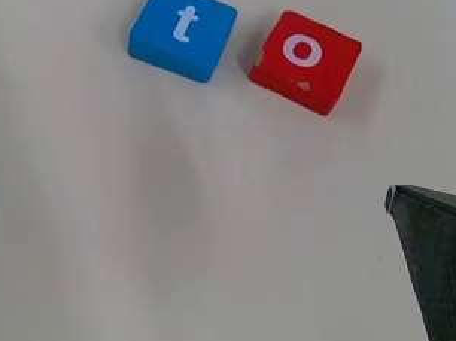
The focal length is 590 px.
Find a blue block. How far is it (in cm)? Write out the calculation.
Location: (182, 27)
Edges: (140, 16), (222, 47)
Apparent size = √((222 − 140)² + (47 − 16)²) = 88 px
True size ≈ 3.3 cm
Depth = focal length × true size ÷ apparent size = 590 × 3.3 ÷ 88 = 22.1 cm
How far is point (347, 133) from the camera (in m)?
0.212
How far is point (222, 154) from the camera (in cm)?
20.6
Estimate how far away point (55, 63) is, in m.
0.223
